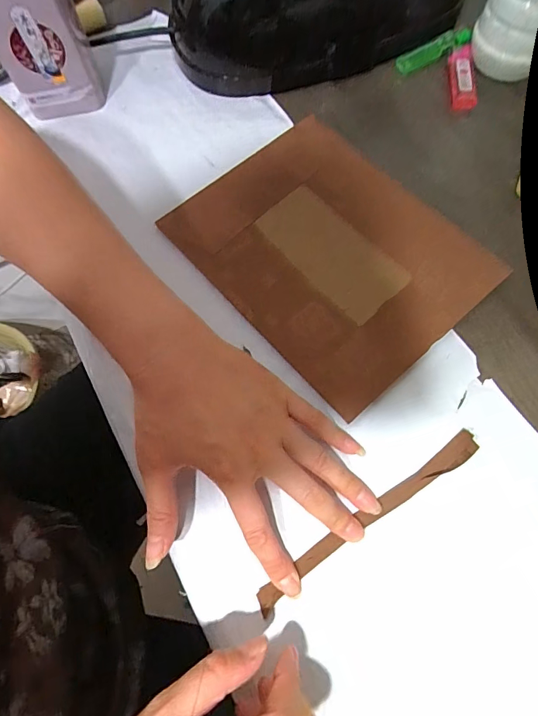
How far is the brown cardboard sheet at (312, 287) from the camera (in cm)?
34.1
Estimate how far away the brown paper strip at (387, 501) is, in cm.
26.7
